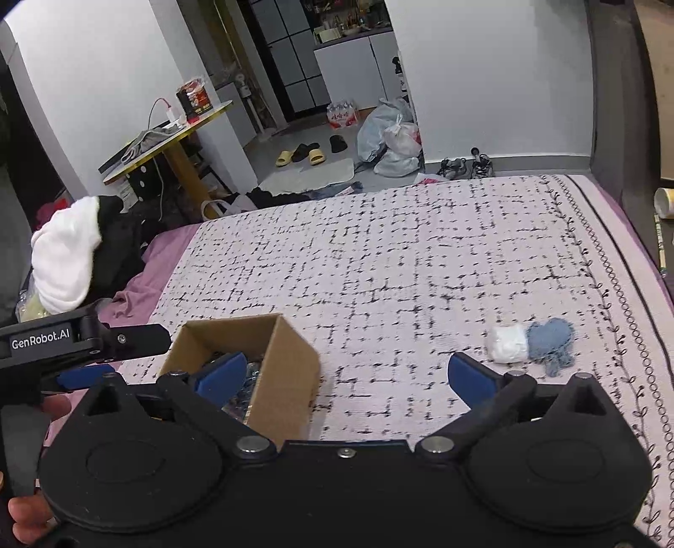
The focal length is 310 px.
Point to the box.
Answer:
[286, 379]

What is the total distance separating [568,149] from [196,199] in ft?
5.612

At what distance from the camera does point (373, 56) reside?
80.71 inches

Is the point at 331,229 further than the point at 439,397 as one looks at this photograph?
Yes

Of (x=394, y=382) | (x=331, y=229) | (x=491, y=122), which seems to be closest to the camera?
(x=394, y=382)

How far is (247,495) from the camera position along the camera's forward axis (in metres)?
0.042

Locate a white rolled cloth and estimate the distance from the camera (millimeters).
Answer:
[508,344], 285 millimeters

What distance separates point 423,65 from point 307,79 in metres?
2.101

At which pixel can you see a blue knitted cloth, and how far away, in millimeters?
[550,339], 282 millimeters

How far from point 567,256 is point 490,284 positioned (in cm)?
12.9

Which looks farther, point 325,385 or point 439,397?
point 325,385

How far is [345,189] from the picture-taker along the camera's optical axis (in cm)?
160.0

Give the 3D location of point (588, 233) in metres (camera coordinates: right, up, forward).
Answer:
(0.364, 0.067, 0.366)

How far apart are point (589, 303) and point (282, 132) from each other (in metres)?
3.134

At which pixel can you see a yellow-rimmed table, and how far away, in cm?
[168, 143], 73.2 cm

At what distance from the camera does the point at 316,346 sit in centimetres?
39.1

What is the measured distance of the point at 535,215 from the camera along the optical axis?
1.421 feet

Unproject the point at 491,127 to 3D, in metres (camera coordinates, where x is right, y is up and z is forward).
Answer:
(0.683, 0.702, 1.240)

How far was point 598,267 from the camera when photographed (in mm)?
325

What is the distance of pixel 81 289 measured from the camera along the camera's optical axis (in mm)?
623

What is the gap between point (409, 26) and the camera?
98.5cm
